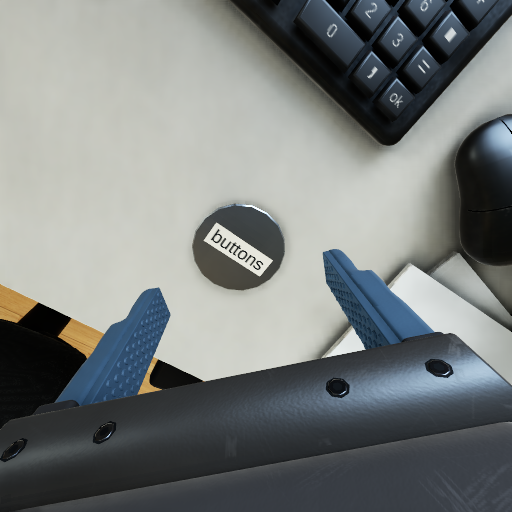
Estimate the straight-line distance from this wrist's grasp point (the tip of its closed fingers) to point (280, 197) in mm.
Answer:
82

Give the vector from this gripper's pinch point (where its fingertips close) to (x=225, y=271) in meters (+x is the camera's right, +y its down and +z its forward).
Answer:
(-0.018, -0.003, 0.067)

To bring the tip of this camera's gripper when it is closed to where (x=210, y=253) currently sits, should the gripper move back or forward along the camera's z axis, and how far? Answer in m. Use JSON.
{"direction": "forward", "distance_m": 0.061}

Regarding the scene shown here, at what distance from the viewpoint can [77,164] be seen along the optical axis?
7.26 inches

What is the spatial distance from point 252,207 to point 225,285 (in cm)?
7.0

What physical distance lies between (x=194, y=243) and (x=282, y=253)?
0.232 feet

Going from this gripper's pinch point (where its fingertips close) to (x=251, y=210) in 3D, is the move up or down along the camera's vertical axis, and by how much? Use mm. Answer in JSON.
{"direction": "up", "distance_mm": 51}

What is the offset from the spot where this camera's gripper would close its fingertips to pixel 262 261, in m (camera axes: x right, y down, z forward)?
(0.012, -0.012, 0.065)

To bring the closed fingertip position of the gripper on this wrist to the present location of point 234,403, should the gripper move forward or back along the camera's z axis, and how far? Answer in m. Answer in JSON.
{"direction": "back", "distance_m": 0.095}

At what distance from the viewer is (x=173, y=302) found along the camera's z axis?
0.232 m

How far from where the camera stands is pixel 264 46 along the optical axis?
0.536ft

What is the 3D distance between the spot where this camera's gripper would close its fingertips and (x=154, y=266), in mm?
101

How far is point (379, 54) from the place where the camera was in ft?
0.511

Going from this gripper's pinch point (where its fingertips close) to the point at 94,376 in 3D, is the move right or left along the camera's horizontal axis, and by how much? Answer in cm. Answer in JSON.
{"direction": "left", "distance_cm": 4.9}

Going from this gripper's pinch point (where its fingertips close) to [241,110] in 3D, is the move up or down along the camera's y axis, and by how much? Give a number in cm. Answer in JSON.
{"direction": "up", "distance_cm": 11.3}

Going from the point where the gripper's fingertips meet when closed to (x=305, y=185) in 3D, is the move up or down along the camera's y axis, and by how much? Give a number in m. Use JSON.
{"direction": "up", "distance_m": 0.069}

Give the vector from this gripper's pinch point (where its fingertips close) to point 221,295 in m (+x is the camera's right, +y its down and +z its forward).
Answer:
(-0.023, 0.018, 0.080)

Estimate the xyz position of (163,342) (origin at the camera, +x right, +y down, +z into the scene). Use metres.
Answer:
(-0.087, 0.081, 0.248)

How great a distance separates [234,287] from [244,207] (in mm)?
69

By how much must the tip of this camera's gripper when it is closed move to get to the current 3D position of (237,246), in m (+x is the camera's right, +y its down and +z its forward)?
(-0.008, -0.024, 0.059)
